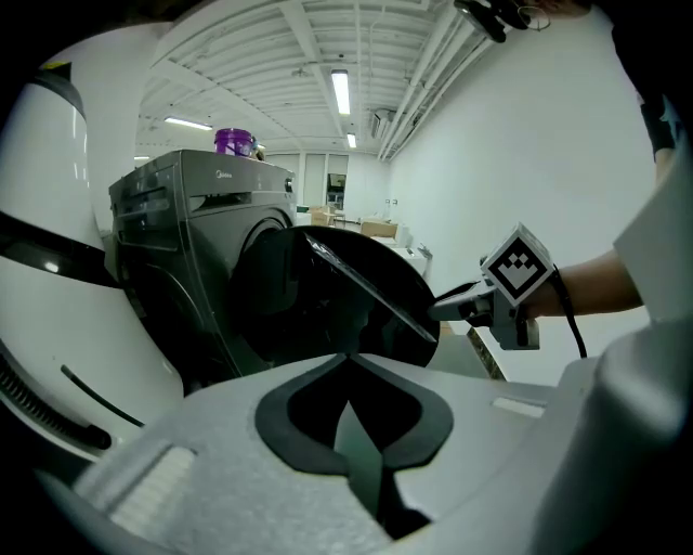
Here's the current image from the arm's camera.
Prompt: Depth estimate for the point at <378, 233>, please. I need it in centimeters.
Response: The camera is 285.8 centimeters from the point at <378, 233>.

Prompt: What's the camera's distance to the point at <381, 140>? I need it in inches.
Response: Depth: 138.1 inches.

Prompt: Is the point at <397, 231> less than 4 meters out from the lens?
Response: yes

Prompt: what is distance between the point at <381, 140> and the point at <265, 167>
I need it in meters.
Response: That's roughly 4.609 meters.

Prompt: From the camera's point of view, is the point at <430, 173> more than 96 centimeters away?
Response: yes

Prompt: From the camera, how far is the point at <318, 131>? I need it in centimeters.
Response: It's about 350.1 centimeters away.

